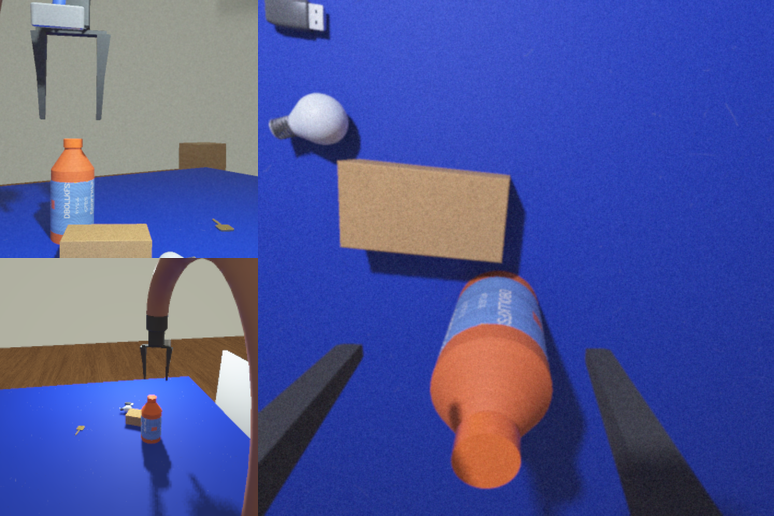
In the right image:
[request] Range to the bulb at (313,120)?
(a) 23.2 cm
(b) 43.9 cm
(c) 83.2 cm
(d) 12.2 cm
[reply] (a)
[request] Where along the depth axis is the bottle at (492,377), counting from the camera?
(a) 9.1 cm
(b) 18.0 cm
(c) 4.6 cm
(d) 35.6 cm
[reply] (b)
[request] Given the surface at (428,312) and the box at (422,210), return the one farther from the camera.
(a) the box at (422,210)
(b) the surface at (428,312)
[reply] (b)
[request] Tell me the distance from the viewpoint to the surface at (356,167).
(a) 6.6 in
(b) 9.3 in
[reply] (b)
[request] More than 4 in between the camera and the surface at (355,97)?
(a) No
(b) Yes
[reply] (b)
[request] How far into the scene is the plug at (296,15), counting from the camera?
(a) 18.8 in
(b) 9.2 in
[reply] (b)
